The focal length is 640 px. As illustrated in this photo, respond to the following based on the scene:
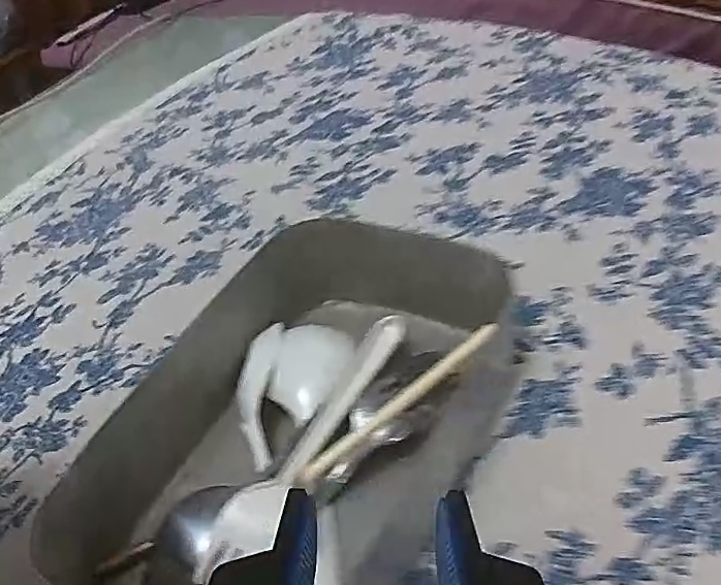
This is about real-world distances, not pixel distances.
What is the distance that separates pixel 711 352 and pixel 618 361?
0.05 m

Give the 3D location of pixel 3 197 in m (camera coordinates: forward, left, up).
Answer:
(0.554, 0.351, 0.101)

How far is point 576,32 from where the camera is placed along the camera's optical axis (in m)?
0.91

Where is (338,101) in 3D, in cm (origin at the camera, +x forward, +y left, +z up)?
(54.8, 2.0, 17.0)

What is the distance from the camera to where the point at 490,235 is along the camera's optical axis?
0.37 metres

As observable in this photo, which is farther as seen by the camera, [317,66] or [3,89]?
[3,89]

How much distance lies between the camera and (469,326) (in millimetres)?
305

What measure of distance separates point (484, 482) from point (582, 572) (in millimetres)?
56

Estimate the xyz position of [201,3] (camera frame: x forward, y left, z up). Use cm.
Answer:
(142.8, 39.0, 72.1)

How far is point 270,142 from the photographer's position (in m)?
0.51

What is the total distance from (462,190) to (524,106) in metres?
0.13

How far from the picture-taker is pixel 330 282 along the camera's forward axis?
0.33 meters

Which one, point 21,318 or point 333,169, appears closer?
point 21,318

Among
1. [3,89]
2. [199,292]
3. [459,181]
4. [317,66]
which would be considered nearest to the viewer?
[199,292]

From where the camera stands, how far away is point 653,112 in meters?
0.46

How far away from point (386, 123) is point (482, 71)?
0.12m

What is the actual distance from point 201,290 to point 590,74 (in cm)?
38.9

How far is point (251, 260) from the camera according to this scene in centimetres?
29.7

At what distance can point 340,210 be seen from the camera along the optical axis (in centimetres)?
41.3

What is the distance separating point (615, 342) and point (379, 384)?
119mm

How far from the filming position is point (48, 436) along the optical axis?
1.008 feet

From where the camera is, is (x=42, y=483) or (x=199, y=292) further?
(x=199, y=292)

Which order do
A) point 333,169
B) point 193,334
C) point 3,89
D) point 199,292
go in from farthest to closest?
1. point 3,89
2. point 333,169
3. point 199,292
4. point 193,334
